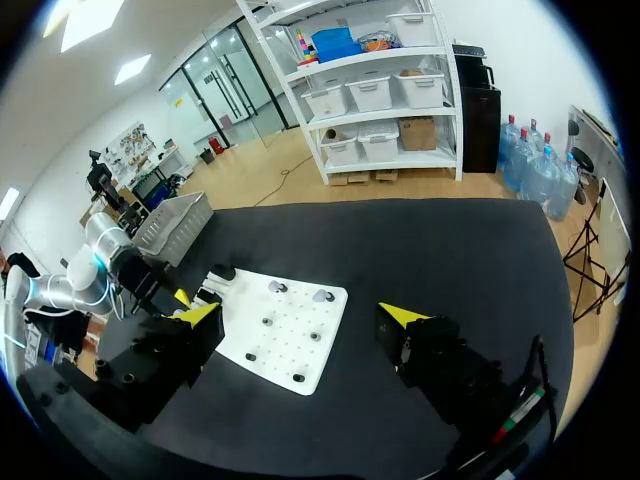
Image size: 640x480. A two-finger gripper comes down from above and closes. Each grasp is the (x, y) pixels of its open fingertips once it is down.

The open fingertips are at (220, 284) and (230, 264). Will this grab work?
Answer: Yes

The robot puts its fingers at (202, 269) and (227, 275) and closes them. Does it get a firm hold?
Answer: No

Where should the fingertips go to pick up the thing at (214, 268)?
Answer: [[217, 284], [228, 263]]

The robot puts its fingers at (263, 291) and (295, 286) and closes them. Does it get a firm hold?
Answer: Yes

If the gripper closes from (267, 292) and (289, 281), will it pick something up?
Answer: Yes

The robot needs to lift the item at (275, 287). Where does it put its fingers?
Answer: [[262, 293], [296, 283]]

